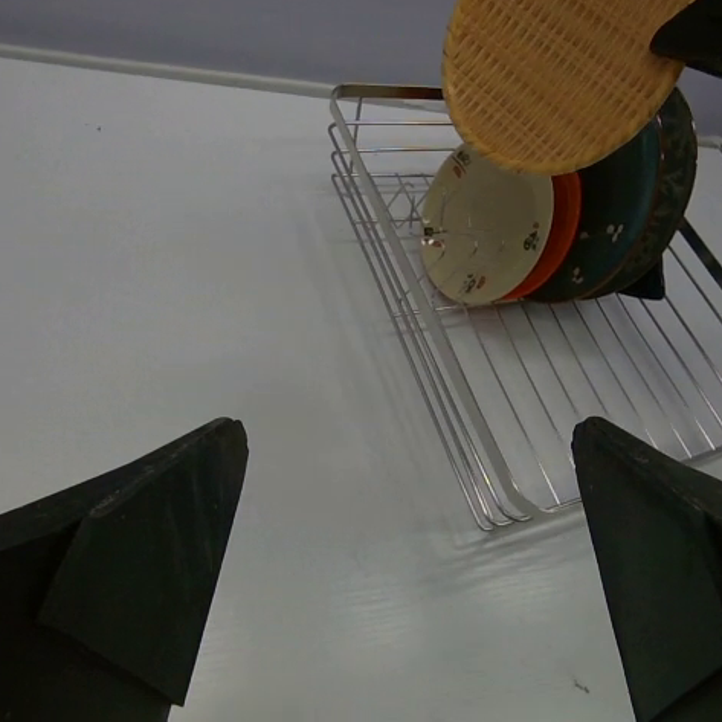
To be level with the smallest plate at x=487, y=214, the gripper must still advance 349 millimetres.
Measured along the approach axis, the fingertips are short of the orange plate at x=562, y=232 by 308 millimetres.
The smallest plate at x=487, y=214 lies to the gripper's right.
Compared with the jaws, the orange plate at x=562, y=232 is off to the right.
